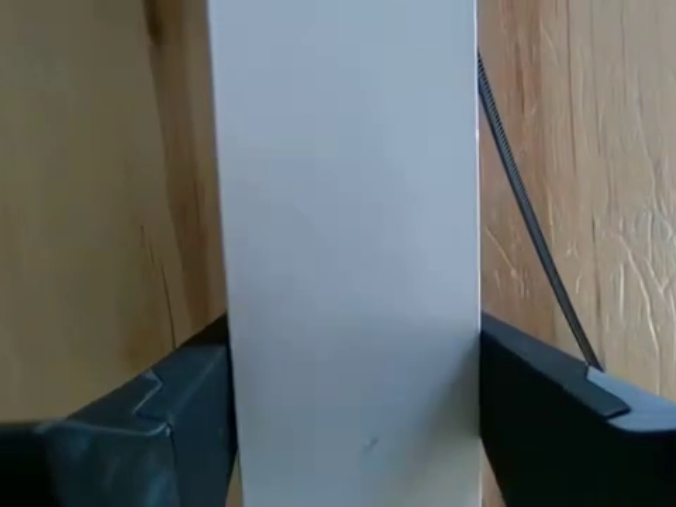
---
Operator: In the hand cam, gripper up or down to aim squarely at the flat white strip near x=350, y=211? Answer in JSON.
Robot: {"estimate": "up"}
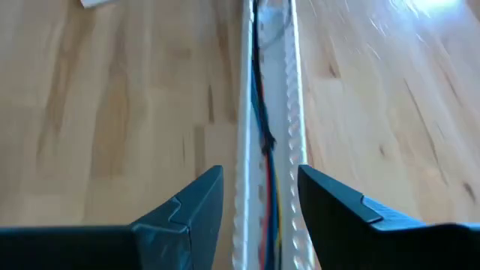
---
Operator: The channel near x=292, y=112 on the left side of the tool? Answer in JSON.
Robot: {"estimate": false}
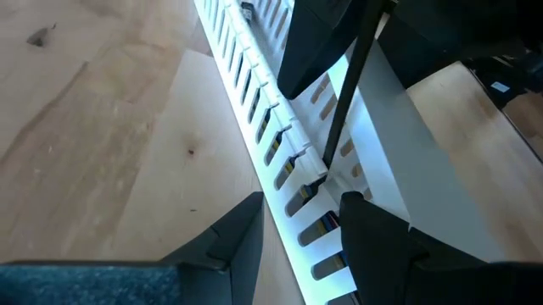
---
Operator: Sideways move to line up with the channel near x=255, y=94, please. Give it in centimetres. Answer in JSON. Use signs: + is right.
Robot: {"right_cm": -1.8}
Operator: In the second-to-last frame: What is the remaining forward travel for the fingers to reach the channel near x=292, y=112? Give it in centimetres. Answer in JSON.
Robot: {"estimate_cm": 15.7}
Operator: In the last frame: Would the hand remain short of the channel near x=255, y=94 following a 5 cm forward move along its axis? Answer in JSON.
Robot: {"estimate": false}
